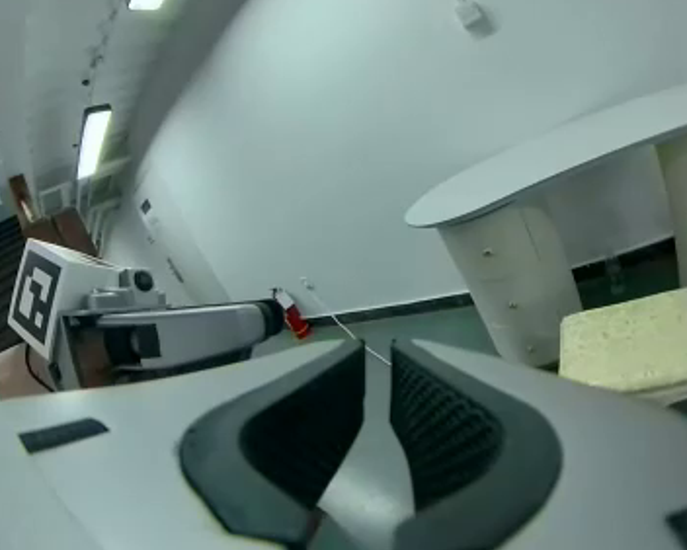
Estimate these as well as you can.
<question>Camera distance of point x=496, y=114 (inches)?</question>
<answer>Roughly 39.2 inches.</answer>
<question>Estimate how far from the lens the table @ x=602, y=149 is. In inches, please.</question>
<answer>Roughly 21.1 inches.</answer>
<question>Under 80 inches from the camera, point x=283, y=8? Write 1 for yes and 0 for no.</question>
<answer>1</answer>
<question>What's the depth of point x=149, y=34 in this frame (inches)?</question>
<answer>Roughly 60.0 inches.</answer>
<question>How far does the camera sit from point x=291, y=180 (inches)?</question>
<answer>Roughly 70.7 inches.</answer>
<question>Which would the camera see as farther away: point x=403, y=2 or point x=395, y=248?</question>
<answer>Point x=395, y=248.</answer>
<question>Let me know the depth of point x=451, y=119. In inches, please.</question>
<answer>Roughly 43.5 inches.</answer>
